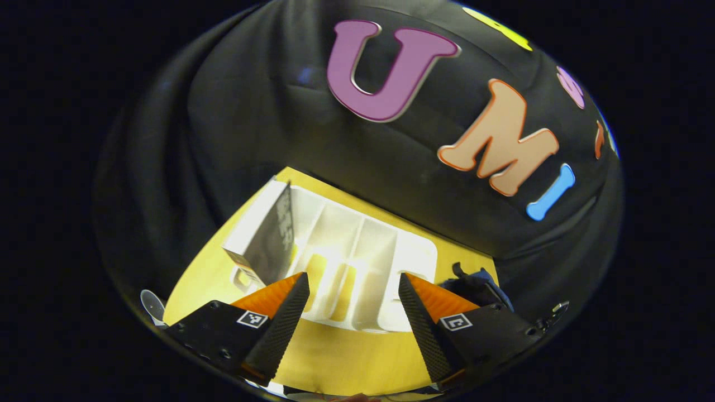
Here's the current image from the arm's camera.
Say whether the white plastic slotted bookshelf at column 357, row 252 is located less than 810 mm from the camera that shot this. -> Yep.
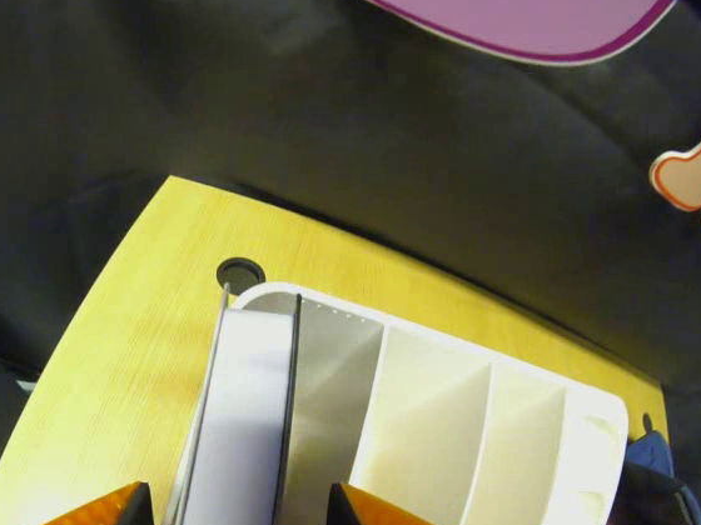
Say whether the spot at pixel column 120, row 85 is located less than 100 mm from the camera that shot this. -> Nope.
